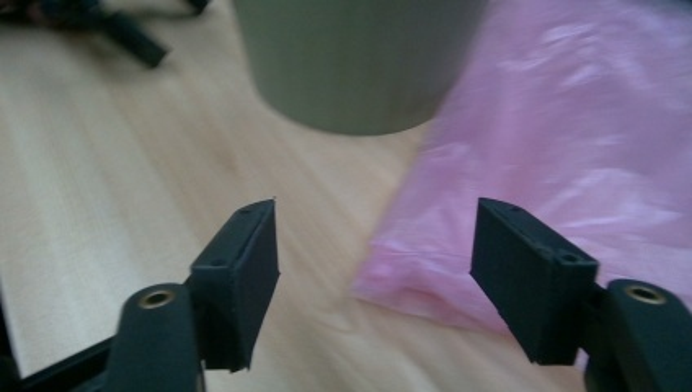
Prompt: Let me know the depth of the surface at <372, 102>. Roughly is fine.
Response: Approximately 23 cm.

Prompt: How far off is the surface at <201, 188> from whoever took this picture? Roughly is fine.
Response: Depth: 21 cm.

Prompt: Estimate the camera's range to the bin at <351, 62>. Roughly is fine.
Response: I'd say 21 cm.

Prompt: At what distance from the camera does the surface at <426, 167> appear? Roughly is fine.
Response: 23 cm or so.

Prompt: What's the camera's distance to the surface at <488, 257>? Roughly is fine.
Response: Somewhere near 9 cm.

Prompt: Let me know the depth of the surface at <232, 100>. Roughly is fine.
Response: Somewhere near 27 cm.

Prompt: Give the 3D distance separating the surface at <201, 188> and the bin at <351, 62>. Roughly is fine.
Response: Roughly 12 cm in a straight line.

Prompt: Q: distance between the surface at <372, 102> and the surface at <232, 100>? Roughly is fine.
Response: Somewhere around 11 cm.

